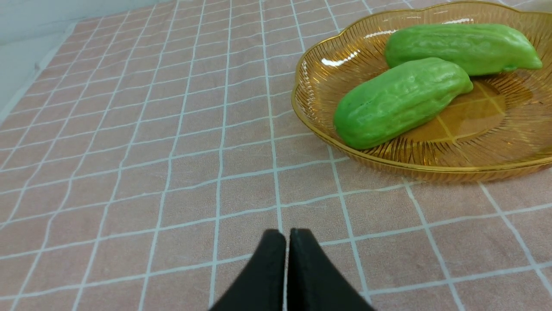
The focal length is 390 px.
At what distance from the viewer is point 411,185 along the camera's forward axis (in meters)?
0.285

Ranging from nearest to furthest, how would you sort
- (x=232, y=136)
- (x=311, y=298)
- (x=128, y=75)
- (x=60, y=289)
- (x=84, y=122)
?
(x=311, y=298) < (x=60, y=289) < (x=232, y=136) < (x=84, y=122) < (x=128, y=75)

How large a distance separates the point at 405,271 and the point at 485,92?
195 mm

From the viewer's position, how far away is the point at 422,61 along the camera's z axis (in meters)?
0.311

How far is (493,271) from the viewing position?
227mm

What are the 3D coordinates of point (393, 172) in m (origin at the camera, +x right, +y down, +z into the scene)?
(0.086, 0.009, 0.287)

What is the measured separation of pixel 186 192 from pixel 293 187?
3.58 inches

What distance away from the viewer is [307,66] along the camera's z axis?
0.374 metres

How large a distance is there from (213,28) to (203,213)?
0.364 m

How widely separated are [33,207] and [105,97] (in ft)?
0.583

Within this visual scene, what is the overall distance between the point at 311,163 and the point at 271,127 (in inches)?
2.69

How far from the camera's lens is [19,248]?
0.316 meters

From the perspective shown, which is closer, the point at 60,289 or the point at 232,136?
the point at 60,289

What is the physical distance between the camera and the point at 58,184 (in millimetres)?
369

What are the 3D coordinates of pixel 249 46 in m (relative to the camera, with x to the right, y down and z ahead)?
(-0.037, -0.150, 0.513)

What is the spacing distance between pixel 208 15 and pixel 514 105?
46.8 cm

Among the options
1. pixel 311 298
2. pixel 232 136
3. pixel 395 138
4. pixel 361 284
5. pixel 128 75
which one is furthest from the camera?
pixel 128 75

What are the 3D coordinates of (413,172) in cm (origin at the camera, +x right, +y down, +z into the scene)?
(9.0, 0.8, 25.8)

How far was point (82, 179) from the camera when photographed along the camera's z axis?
367 mm

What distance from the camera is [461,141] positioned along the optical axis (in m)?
0.305

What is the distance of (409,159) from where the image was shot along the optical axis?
30.3 cm

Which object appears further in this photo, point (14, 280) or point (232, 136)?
point (232, 136)

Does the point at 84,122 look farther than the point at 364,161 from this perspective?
Yes
